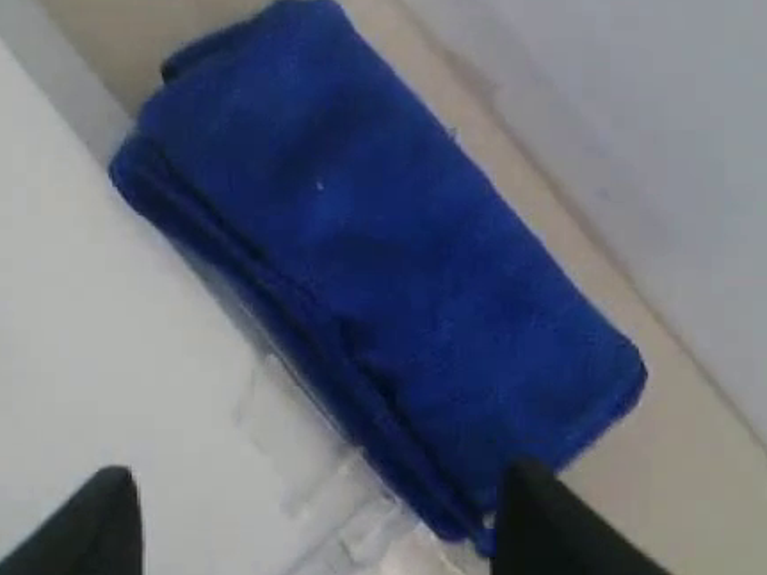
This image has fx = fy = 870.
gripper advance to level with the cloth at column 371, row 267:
10 centimeters
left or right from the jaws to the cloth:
Right
